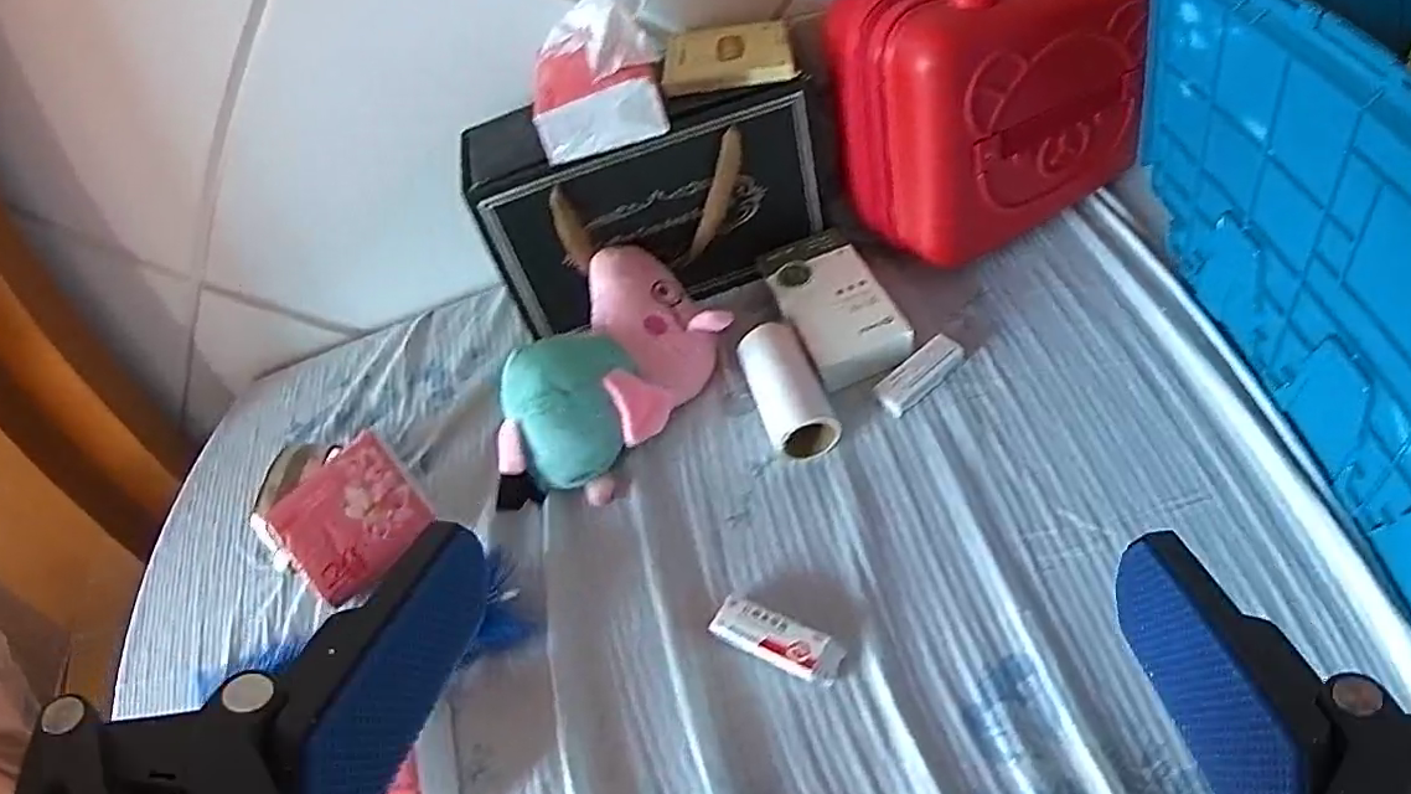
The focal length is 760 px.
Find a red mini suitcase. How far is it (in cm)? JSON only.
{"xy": [988, 94], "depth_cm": 50.1}
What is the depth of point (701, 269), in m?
0.594
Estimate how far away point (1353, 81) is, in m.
0.303
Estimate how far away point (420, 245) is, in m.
0.626
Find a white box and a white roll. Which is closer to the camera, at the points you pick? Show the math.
White box: pixel (840, 312), depth ≈ 56.7 cm
White roll: pixel (790, 392), depth ≈ 51.4 cm
Comparison: 51.4 < 56.7
Closer to the camera: white roll
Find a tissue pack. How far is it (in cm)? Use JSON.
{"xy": [598, 82], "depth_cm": 45.9}
